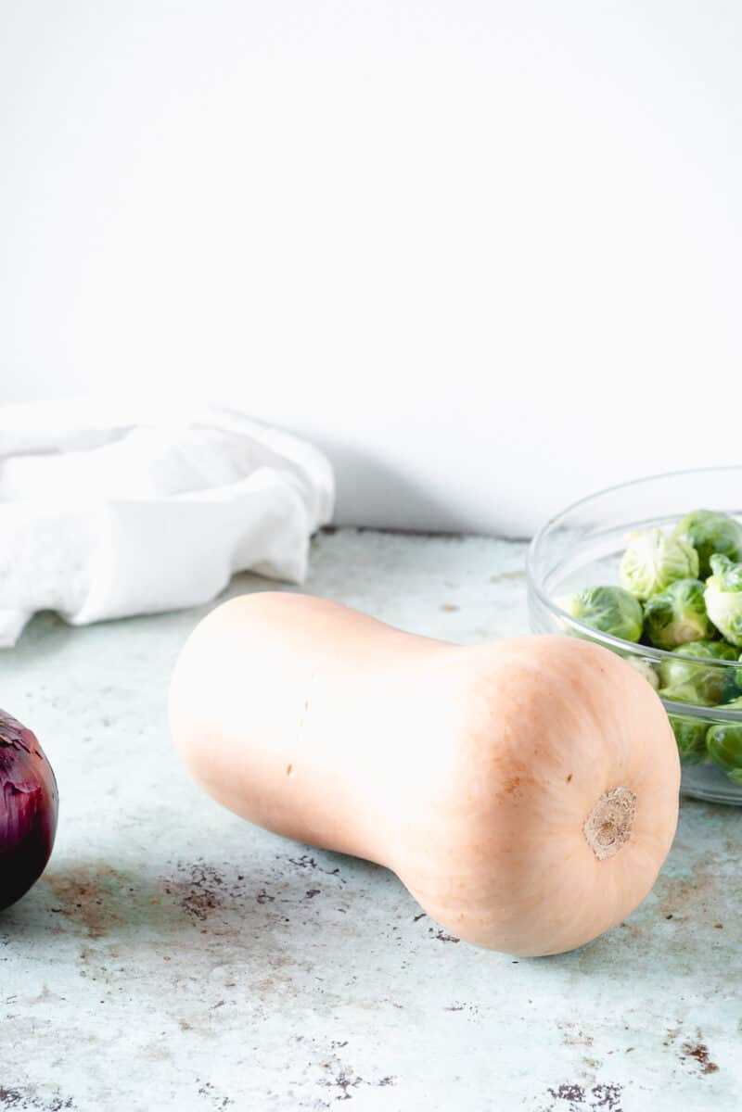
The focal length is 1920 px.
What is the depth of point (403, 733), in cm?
70.8
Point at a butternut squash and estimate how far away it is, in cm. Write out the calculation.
Position in the image: (437, 761)
Opposite edges: (174, 672), (669, 845)
Apparent span = sqrt((669 - 174)**2 + (845 - 672)**2) = 524 px
Physical span ~ 19.2 cm
Distance from the camera = focal length * physical span / apparent span = 1920 * 19.2 / 524 = 70.4 cm
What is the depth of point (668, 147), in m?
0.981
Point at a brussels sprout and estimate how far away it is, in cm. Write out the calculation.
Position in the image: (607, 611)
Opposite edges: (557, 599), (641, 623)
Apparent span = sqrt((641 - 557)**2 + (623 - 599)**2) = 87 px
Physical span ~ 3.8 cm
Distance from the camera = focal length * physical span / apparent span = 1920 * 3.8 / 87 = 83.9 cm
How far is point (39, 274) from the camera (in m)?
1.125
